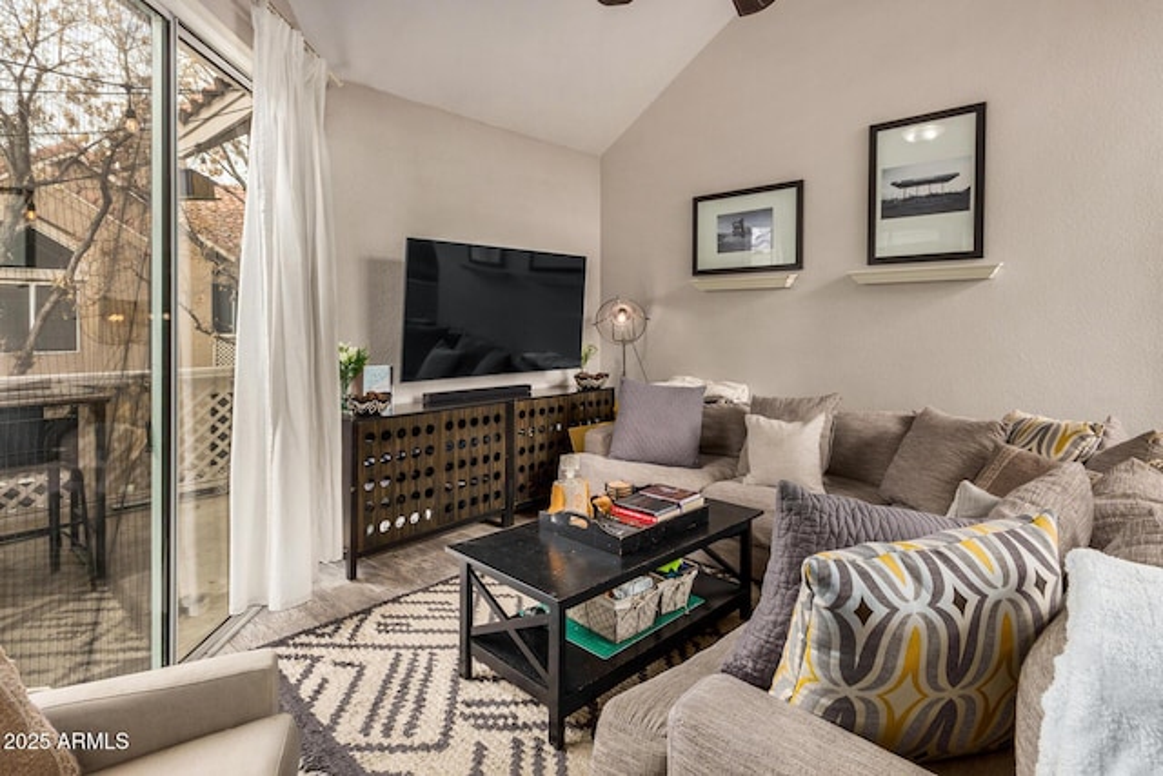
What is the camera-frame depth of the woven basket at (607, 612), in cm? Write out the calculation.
Edge pixels: (566, 616), (658, 606)
Actual size parallel to the image plane ≈ 29.8 cm
Apparent size = √((658 - 566)² + (616 - 606)²) = 93 px
Focal length ≈ 610 px
Depth = focal length × actual size / apparent size = 610 × 29.8 / 93 = 195.5 cm
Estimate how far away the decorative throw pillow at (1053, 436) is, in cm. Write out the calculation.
Edge pixels: (1002, 427), (1103, 441)
Actual size parallel to the image plane ≈ 39.0 cm
Apparent size = √((1103 - 1002)² + (441 - 427)²) = 102 px
Depth = focal length × actual size / apparent size = 610 × 39.0 / 102 = 233.2 cm
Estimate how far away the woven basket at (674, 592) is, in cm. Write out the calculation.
Edge pixels: (683, 562), (683, 610)
Actual size parallel to the image plane ≈ 17.0 cm
Apparent size = 610 - 562 = 48 px
Depth = focal length × actual size / apparent size = 610 × 17.0 / 48 = 216.0 cm
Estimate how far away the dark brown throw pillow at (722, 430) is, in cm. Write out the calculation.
Edge pixels: (722, 404), (722, 456)
Actual size parallel to the image plane ≈ 30.9 cm
Apparent size = 456 - 404 = 52 px
Depth = focal length × actual size / apparent size = 610 × 30.9 / 52 = 362.5 cm
